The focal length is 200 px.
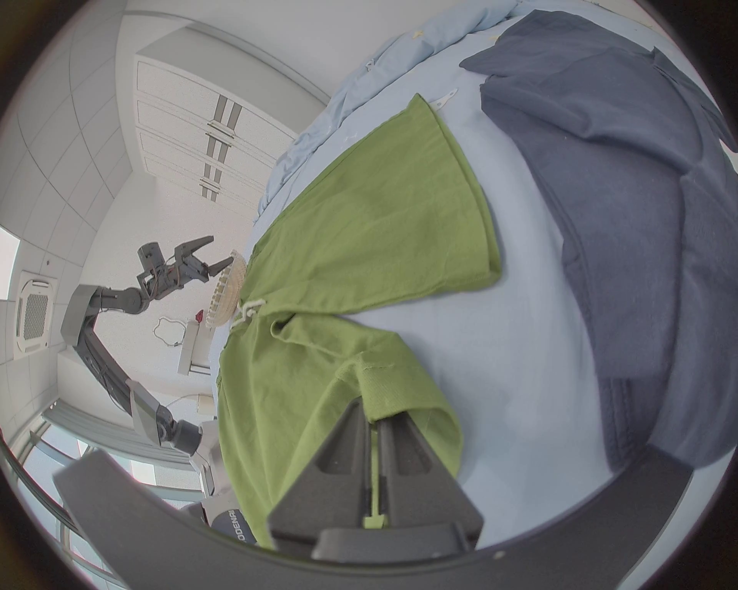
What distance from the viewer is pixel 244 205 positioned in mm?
1911

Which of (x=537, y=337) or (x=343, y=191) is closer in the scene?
(x=537, y=337)

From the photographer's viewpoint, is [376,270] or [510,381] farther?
[376,270]

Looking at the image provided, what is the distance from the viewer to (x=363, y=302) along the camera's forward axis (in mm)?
133

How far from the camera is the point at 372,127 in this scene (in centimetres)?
26.9

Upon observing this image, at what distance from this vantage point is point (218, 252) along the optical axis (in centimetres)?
224.1

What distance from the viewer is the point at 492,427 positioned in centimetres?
6.1

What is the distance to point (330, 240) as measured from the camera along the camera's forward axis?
182 mm

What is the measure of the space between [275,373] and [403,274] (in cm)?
15.7

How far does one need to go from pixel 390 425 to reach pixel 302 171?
0.727m

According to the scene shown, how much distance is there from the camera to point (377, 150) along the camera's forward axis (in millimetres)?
201

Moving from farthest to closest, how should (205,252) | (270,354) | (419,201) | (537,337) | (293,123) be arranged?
(205,252)
(293,123)
(270,354)
(419,201)
(537,337)

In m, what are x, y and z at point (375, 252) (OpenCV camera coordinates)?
(0.005, -0.030, 0.138)

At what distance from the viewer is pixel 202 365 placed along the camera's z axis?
256.8 cm

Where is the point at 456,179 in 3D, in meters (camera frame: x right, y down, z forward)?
(0.056, -0.073, 0.108)

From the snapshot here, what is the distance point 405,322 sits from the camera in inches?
4.31

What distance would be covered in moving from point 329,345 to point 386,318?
4.4cm

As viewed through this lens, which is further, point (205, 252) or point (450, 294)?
point (205, 252)

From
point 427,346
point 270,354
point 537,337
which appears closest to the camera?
point 537,337

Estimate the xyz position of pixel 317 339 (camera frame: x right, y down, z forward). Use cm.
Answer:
(-3.7, 3.2, 14.2)

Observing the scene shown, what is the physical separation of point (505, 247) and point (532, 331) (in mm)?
41

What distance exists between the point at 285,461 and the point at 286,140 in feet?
5.301

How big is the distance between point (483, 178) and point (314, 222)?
0.175 m
